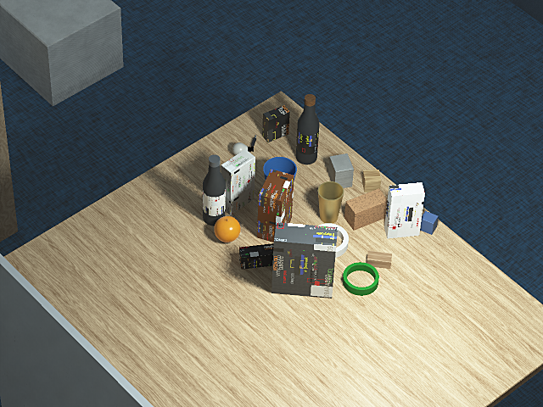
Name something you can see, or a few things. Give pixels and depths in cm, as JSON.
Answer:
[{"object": "cup", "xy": [330, 201], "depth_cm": 474.9}, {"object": "bottle", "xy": [307, 132], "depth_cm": 488.1}]

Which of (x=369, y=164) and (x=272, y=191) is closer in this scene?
(x=272, y=191)

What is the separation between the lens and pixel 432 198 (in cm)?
617.2

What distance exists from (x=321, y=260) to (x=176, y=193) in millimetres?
542

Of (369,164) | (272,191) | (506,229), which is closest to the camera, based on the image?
(272,191)

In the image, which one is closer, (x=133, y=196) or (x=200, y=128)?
(x=133, y=196)

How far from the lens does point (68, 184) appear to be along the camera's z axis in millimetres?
6171

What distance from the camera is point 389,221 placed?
15.586 ft

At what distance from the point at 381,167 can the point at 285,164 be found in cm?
143.6

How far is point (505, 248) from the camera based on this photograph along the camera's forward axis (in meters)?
6.029

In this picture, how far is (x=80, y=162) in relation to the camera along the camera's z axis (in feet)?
20.480

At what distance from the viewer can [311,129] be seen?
15.989 feet

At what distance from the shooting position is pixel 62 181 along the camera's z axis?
617.9 cm

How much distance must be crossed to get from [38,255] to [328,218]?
77.8cm

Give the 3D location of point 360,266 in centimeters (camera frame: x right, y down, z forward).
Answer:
(23.3, 16.6, 471.3)

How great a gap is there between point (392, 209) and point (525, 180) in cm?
163.4

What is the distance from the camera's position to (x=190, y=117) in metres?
6.403

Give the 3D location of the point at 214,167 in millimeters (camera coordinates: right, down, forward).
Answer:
(-149, -94, 4668)
